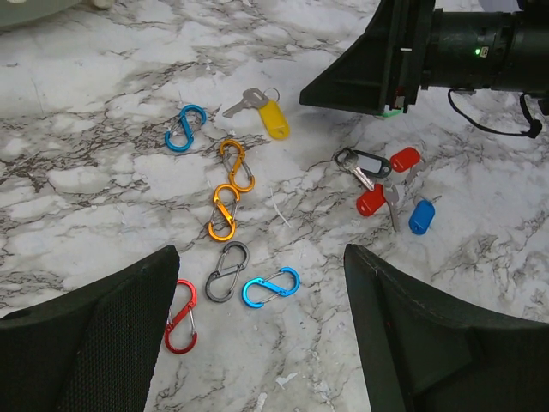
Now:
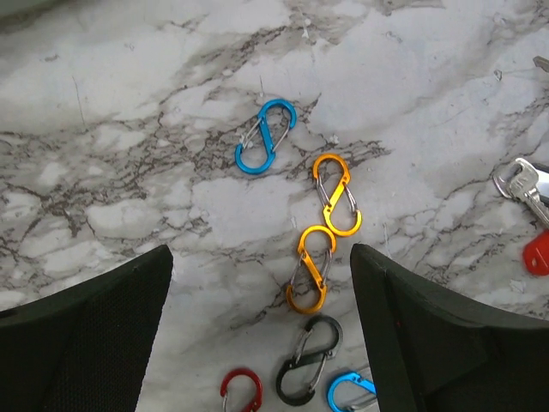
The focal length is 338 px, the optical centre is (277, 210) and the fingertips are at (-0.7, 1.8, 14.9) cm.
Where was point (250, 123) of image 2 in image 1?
[174, 120]
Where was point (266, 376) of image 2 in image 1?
[197, 285]
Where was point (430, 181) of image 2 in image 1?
[296, 160]
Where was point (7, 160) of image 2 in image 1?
out of view
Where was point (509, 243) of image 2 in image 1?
[348, 197]
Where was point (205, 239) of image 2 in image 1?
[145, 194]
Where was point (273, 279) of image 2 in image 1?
[197, 220]
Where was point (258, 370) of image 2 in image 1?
[191, 281]
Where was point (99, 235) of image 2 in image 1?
[59, 191]
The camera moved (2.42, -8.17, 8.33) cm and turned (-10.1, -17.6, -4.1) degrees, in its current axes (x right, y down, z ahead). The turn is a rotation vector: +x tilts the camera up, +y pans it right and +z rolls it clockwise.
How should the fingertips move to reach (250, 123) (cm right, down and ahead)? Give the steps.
Same point in image 1: (174, 120)
Lens distortion: small
Without the rotation = (174, 120) rotated by (10.1, 17.6, 4.1) degrees = (287, 54)
Disparity in y = 54 − 123 = -69 px
Pixels from centre = 54 − 210 = -156 px
Depth = (focal length × move down − pixels from centre × move ahead) ÷ disparity = (338 × (-8.17) − (-156) × 8.33) ÷ (-69) = (-2761.46 − (-1299.48)) ÷ (-69) = -1461.98 ÷ (-69) = 21.2 cm
Right of the camera = (x − centre x) × depth ÷ focal length = (250 − 277) × 21.2 ÷ 338 = -1.7 cm
Down from the camera = (y − centre y) × depth ÷ focal length = (123 − 210) × 21.2 ÷ 338 = -5.5 cm
Offset = (right, down, depth) − fingertips = (-1.7, -5.5, 21.2) − (-0.7, 1.8, 14.9) = (-1.0, -7.3, 6.3) cm
Between the fingers? no
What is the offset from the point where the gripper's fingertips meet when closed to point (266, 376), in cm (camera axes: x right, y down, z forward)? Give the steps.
Same point in image 1: (197, 285)
Lens distortion: small
Without the rotation = (197, 285) rotated by (10.1, 17.6, 4.1) degrees = (300, 221)
Disparity in y = 221 − 376 = -155 px
Pixels from centre = 221 − 210 = 11 px
Depth = (focal length × move down − pixels from centre × move ahead) ÷ disparity = (338 × (-8.17) − 11 × 8.33) ÷ (-155) = (-2761.46 − 91.63) ÷ (-155) = -2853.09 ÷ (-155) = 18.4 cm
Right of the camera = (x − centre x) × depth ÷ focal length = (266 − 277) × 18.4 ÷ 338 = -0.6 cm
Down from the camera = (y − centre y) × depth ÷ focal length = (376 − 210) × 18.4 ÷ 338 = 9.0 cm
Offset = (right, down, depth) − fingertips = (-0.6, 9.0, 18.4) − (-0.7, 1.8, 14.9) = (0.1, 7.2, 3.5) cm
Between the fingers? no
